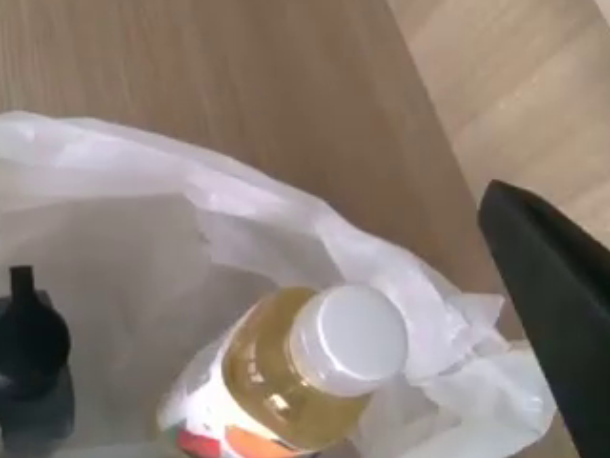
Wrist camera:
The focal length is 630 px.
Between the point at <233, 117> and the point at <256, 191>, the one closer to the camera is the point at <256, 191>.
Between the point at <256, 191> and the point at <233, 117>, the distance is 13.5 cm.
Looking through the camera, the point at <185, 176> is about 31.2 cm away.
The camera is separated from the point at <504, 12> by 44.5 cm.
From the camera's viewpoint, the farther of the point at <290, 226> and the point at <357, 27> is the point at <357, 27>.
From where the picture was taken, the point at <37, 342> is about 20.8 cm away.
